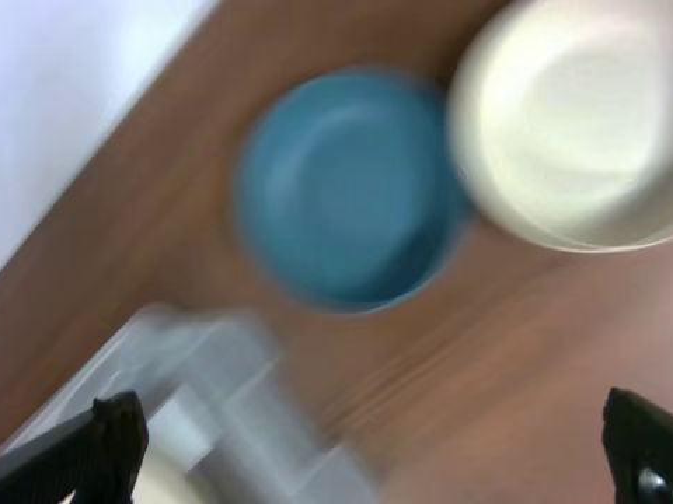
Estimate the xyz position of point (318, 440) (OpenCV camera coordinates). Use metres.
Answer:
(-0.017, 0.191, 0.461)

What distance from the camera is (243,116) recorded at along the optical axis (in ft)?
1.543

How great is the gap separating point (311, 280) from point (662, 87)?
342mm

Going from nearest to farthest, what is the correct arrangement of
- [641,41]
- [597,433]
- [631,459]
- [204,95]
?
[631,459] < [641,41] < [597,433] < [204,95]

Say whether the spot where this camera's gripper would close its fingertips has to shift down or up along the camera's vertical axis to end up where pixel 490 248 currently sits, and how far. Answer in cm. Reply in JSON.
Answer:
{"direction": "up", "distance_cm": 3.8}

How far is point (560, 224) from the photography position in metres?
0.375

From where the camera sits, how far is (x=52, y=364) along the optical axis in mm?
574

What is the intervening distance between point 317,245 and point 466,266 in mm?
143

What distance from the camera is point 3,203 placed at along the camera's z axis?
507mm

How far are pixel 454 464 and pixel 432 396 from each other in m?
0.066

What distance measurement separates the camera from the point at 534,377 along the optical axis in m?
0.389

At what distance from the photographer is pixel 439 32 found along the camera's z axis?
15.79 inches

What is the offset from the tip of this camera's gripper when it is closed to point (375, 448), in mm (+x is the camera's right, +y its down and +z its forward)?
(33, 157, 346)

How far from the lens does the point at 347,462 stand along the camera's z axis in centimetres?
45.2

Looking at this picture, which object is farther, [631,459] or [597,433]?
[597,433]

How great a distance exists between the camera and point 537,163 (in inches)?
14.88

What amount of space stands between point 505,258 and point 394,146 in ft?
0.469

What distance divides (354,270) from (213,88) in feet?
0.792

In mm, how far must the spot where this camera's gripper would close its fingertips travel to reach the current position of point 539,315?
337

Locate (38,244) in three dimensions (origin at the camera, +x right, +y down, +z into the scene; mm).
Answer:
(-361, -9, 571)

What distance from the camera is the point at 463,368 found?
0.409 meters

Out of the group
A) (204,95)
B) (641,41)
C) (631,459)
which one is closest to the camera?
(631,459)

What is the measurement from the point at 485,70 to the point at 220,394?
1.294 ft

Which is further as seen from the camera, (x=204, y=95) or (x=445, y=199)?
(x=204, y=95)

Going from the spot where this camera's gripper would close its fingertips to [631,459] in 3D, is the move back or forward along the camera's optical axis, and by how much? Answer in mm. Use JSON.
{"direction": "back", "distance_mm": 17}

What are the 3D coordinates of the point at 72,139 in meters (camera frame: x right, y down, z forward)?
(-0.279, -0.120, 0.496)

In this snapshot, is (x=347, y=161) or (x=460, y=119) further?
(x=347, y=161)
